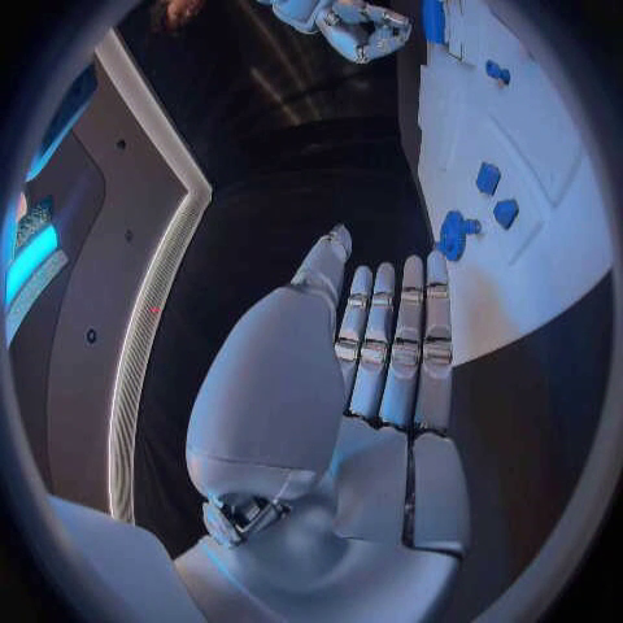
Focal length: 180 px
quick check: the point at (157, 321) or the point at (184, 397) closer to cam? Closer: the point at (184, 397)
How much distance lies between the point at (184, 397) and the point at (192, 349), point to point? Approximately 10.7 inches.
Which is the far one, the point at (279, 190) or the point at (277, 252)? The farther one is the point at (279, 190).
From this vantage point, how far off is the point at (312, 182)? Depth: 38.8 inches.
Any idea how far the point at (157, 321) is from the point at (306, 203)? Around 64.0 inches, point to point.
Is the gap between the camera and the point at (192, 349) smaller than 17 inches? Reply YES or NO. NO
